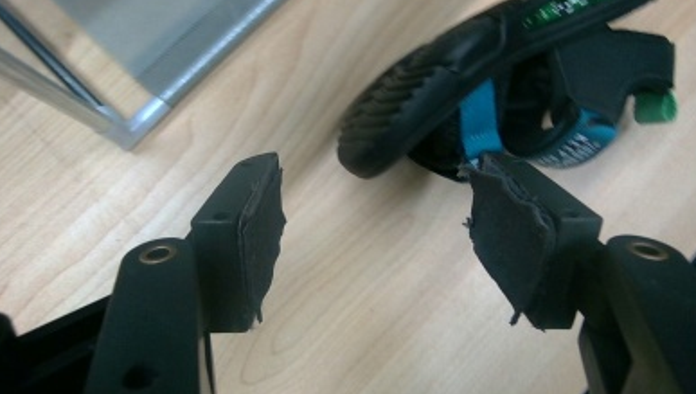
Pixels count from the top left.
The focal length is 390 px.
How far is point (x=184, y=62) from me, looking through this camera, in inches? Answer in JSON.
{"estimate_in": 9.2}
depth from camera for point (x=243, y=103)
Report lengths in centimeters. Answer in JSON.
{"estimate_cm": 23.0}
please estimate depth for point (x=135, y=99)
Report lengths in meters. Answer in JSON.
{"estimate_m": 0.231}
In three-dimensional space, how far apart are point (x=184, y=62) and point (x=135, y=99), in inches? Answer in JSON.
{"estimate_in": 1.4}
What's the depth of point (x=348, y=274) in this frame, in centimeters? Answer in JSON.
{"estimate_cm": 21.3}
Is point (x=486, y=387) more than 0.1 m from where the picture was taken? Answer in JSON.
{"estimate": true}
